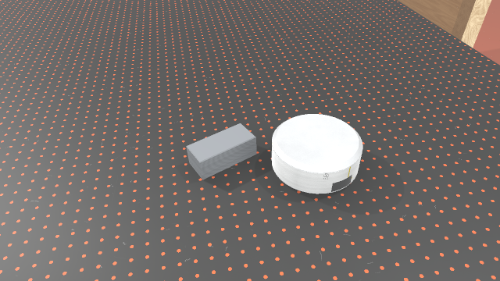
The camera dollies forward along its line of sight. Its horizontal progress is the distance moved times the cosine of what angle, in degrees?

40

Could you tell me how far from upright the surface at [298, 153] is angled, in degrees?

90

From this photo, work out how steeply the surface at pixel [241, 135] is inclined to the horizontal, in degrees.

0

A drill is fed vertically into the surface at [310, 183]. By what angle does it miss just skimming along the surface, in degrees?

0

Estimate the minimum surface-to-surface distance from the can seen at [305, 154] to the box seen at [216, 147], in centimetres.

1.7

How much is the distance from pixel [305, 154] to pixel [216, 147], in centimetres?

8.7

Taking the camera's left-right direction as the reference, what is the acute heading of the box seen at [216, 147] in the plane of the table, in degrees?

34

